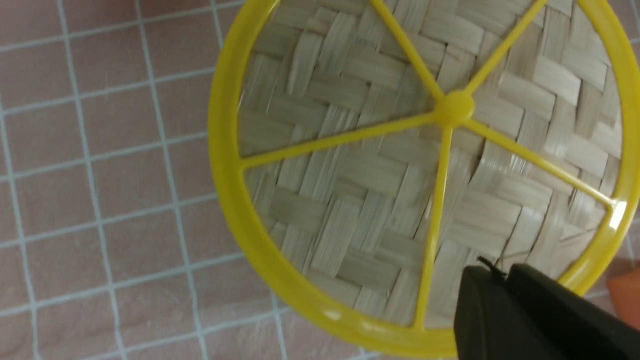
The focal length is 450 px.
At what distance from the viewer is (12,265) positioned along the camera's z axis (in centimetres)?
29.5

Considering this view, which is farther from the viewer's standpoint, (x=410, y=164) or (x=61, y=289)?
(x=61, y=289)

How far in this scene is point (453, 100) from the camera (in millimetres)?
215

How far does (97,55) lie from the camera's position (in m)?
0.31

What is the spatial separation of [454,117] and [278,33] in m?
0.10

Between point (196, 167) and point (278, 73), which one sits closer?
point (278, 73)

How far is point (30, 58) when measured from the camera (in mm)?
307

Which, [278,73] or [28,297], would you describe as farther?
[28,297]

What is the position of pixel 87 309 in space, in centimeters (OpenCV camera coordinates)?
(-15.3, 8.1, 29.6)

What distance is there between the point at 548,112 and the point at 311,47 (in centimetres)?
12.0

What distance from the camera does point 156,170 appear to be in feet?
1.00

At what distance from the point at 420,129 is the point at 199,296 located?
0.18 m

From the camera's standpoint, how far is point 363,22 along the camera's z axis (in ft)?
0.73

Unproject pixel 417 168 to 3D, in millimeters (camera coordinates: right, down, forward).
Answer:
(46, -8, 217)

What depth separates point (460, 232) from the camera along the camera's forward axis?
8.53 inches

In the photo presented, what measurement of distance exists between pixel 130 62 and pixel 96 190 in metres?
0.09

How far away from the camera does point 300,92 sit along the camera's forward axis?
0.22m

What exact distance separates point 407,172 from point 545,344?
13.5cm

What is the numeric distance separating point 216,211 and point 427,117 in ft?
0.52

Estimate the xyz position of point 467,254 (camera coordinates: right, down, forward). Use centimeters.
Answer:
(6.9, 3.3, 21.6)

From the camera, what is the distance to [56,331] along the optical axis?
295 mm
